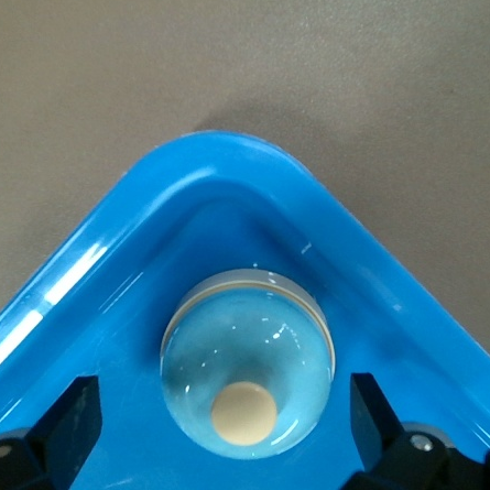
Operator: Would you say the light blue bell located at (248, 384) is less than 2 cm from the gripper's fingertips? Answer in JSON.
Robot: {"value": false}
